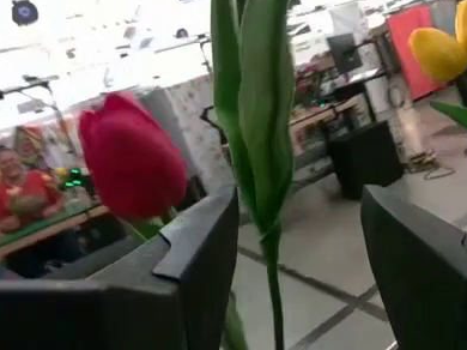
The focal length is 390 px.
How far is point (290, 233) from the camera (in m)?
3.33
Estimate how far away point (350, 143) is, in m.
3.54
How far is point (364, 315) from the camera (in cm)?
194.4
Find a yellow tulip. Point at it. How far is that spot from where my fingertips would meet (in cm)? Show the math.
Where the fingertips would meet: at (305, 206), depth ≈ 11.0 cm
Yellow tulip: at (438, 52), depth ≈ 29.0 cm
Forward = object depth - fingertip depth = 29.0 - 11.0 = 18.0 cm
Right of the fingertips ≈ 11.7 cm
Down from the fingertips ≈ -8.3 cm
Total distance = √(forward² + right² + down²) = √(18.0² + 11.7² + (-8.3)²) = 23.0 cm
